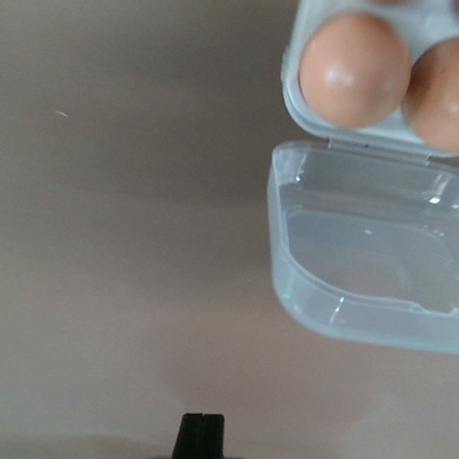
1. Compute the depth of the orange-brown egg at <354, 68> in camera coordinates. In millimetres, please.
169 millimetres or so.
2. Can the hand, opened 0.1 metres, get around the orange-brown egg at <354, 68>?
Yes
